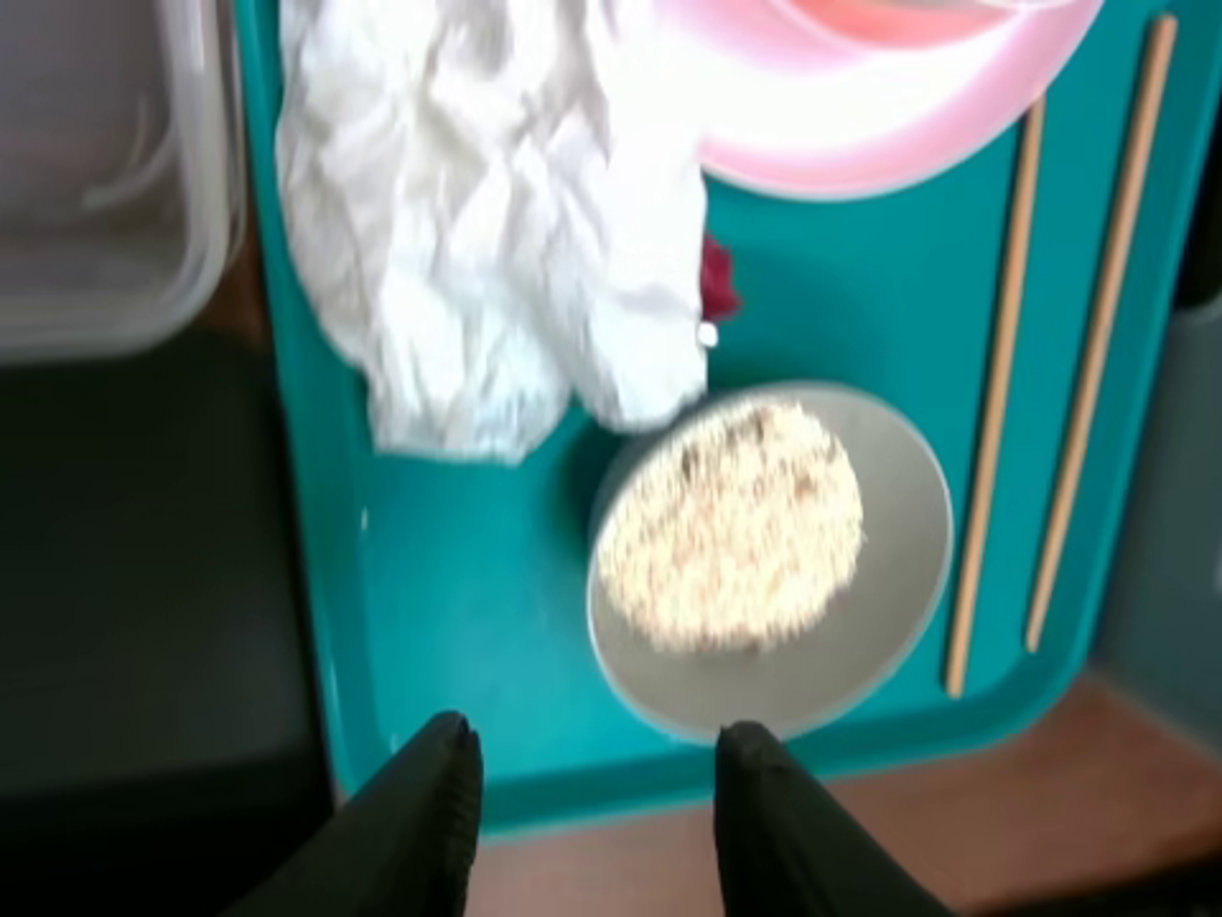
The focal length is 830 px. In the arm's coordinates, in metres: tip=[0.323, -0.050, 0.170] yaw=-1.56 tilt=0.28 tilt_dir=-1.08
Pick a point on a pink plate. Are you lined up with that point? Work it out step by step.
Pink plate: at (838, 118)
Going straight down, the gripper lands at: (466, 407)
Offset right in the picture: about 0.117 m
Offset up in the picture: about 0.081 m
Picture right, in the arm's axes = (cos(yaw), sin(yaw)) = (cos(-1.56), sin(-1.56)) = (0.011, -1.000)
Picture up, in the arm's axes = (-sin(yaw), cos(yaw)) = (1.000, 0.011)
Move = offset right * picture right + offset up * picture up = 0.117 * (0.011, -1.000) + 0.081 * (1.000, 0.011) = (0.082, -0.116) m
Target = tip + move = (0.323, -0.050) + (0.082, -0.116) = (0.405, -0.166) m
Distance to move = sqrt(0.082^2 + (-0.116)^2) = 0.142 m
Lined up (within 0.02 m)? 0.142 >= 0.02, so no
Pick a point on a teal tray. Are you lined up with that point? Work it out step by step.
Teal tray: at (441, 543)
Going straight down, the gripper lands at: (466, 407)
Offset right in the picture: about -0.009 m
Offset up in the picture: about -0.052 m
Picture right, in the arm's axes = (cos(yaw), sin(yaw)) = (cos(-1.56), sin(-1.56)) = (0.011, -1.000)
Picture up, in the arm's axes = (-sin(yaw), cos(yaw)) = (1.000, 0.011)
Move = offset right * picture right + offset up * picture up = -0.009 * (0.011, -1.000) + (-0.052) * (1.000, 0.011) = (-0.052, 0.008) m
Target = tip + move = (0.323, -0.050) + (-0.052, 0.008) = (0.271, -0.042) m
Distance to move = sqrt((-0.052)^2 + 0.008^2) = 0.053 m
Lined up (within 0.02 m)? 0.053 >= 0.02, so no
